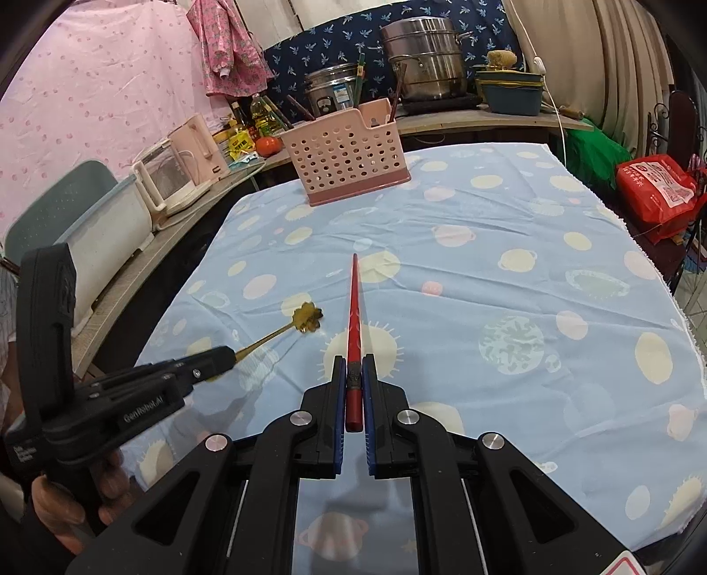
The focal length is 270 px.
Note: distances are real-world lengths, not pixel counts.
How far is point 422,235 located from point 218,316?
0.267 metres

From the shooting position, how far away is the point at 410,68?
646 mm

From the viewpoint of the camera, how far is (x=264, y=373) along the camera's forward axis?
23.0 centimetres

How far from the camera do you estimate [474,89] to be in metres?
0.791

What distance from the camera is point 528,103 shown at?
52.7 cm

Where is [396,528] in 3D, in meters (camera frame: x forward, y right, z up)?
(0.115, 0.023, -0.133)

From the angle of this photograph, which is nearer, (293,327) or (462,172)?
(293,327)

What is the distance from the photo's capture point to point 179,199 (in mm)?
630

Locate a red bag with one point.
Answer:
[654, 188]

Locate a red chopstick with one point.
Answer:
(352, 305)

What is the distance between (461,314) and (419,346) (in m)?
0.045

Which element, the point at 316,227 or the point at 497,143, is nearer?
the point at 316,227

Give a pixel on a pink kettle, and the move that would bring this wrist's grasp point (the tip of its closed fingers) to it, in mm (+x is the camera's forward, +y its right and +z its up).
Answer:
(191, 144), offset (507, -504, 506)

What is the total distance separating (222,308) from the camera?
1.073 ft

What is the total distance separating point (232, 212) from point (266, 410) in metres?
0.571

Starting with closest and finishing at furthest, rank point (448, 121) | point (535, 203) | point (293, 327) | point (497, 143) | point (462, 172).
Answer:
point (293, 327) < point (535, 203) < point (462, 172) < point (497, 143) < point (448, 121)

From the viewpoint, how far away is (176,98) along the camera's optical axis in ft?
2.457

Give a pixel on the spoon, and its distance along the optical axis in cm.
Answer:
(307, 316), 25.2 cm

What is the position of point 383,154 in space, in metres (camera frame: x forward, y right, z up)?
(0.398, 0.045, 0.230)

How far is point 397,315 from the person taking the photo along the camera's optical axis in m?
0.231

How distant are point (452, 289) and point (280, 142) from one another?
0.927 metres
